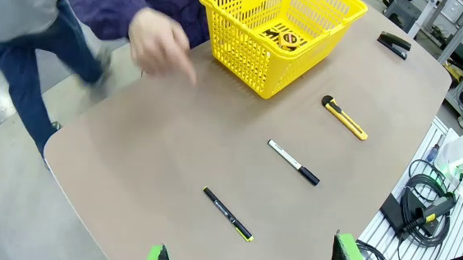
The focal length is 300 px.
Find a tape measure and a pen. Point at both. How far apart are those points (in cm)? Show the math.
Tape measure: at (286, 36), depth ≈ 77.8 cm
Pen: at (226, 214), depth ≈ 54.6 cm
Difference in the image plane ≈ 47.2 cm
Depth difference = 77.8 - 54.6 = 23.2 cm
Straight-line distance = sqrt(difference in the image plane^2 + depth difference^2) = sqrt(47.2^2 + 23.2^2) = 52.6 cm
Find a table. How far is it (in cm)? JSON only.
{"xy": [158, 132], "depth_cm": 61.2}
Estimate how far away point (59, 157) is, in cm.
55.9
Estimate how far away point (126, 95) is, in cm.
64.4
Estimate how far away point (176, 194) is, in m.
0.556
